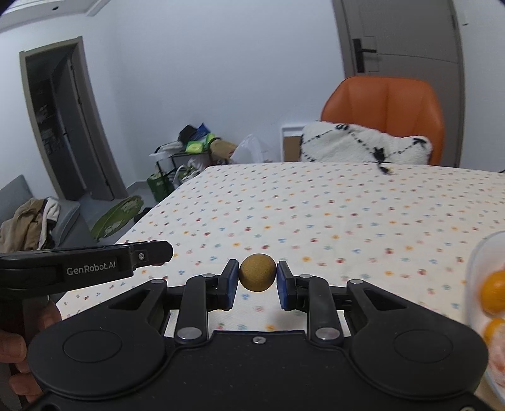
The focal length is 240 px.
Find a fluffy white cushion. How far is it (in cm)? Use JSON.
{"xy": [363, 144], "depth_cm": 69.1}
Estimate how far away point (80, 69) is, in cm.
161.5
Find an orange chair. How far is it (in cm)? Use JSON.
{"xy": [383, 104], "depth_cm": 71.4}
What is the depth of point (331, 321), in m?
0.063
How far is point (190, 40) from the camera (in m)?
1.444
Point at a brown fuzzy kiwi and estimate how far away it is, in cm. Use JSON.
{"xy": [256, 272], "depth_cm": 12.8}
